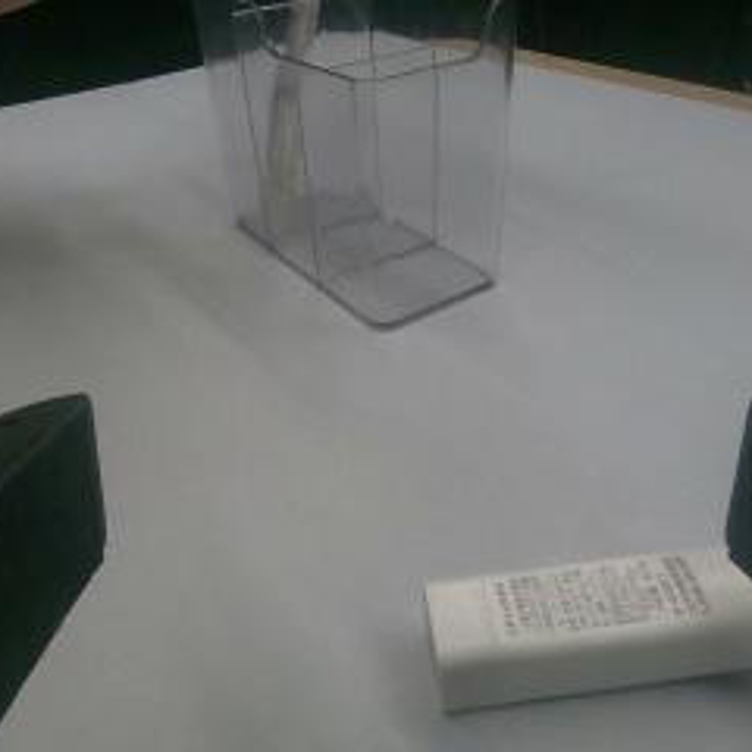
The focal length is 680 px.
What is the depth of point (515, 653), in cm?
12.6
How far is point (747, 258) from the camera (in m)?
0.272
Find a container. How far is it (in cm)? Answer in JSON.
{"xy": [361, 86], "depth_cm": 19.6}
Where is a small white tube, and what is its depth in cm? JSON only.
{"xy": [656, 618], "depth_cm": 12.7}
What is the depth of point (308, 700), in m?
0.141
